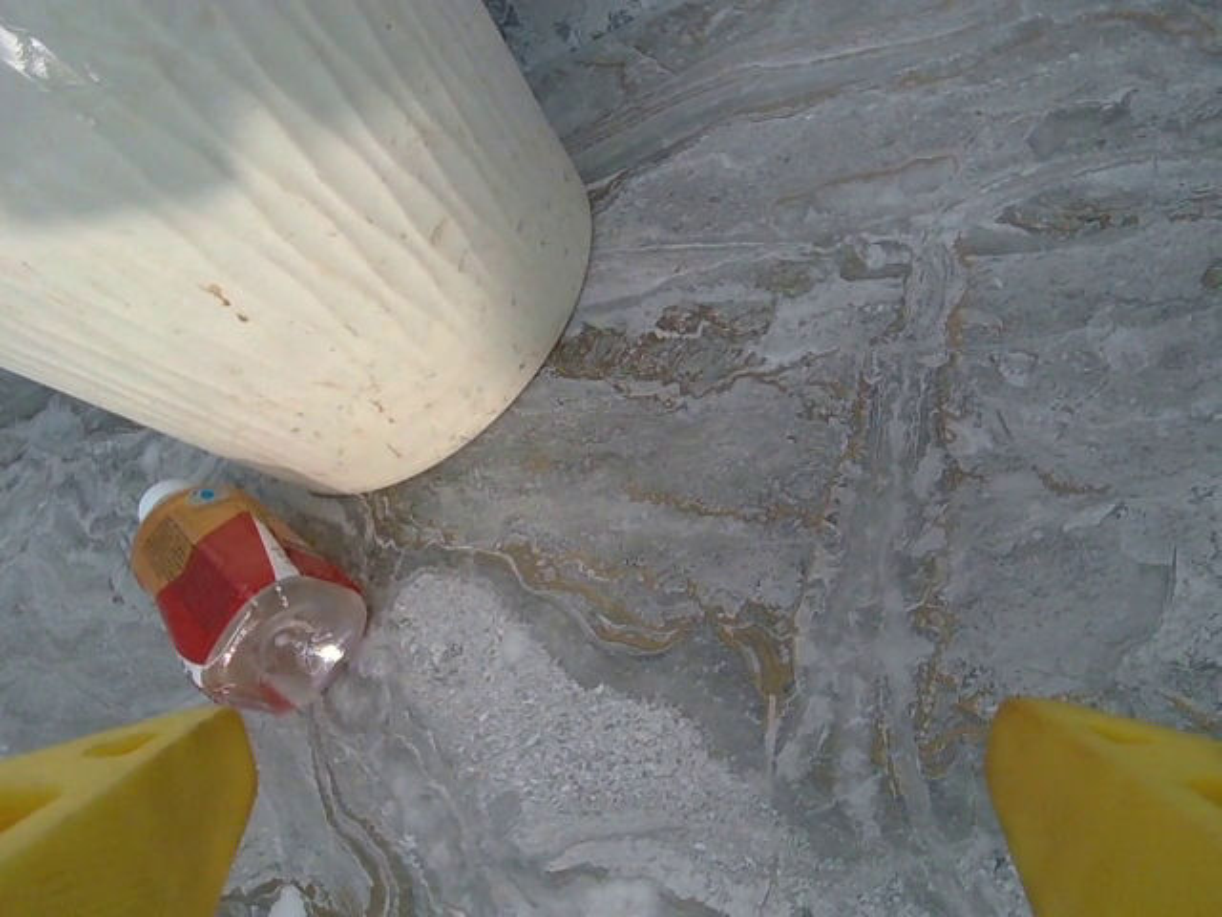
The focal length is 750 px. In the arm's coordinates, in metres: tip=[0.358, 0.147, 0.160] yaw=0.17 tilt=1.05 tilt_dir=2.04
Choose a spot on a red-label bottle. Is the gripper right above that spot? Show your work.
Red-label bottle: pixel (245, 593)
Spot straight below the gripper: (861, 823)
Error right in the picture ~ -0.186 m
Error up in the picture ~ 0.080 m
Picture right, in the arm's axes = (cos(yaw), sin(yaw)) = (cos(0.17), sin(0.17)) = (0.986, 0.169)
Picture up, in the arm's axes = (-sin(yaw), cos(yaw)) = (-0.169, 0.986)
Move = error right * picture right + error up * picture up = -0.186 * (0.986, 0.169) + 0.080 * (-0.169, 0.986) = (-0.197, 0.047) m
Target = tip + move = (0.358, 0.147) + (-0.197, 0.047) = (0.161, 0.194) m
Distance to move = sqrt((-0.197)**2 + 0.047**2) = 0.203 m
Lined up (within 0.02 m)? 0.203 >= 0.02, so no
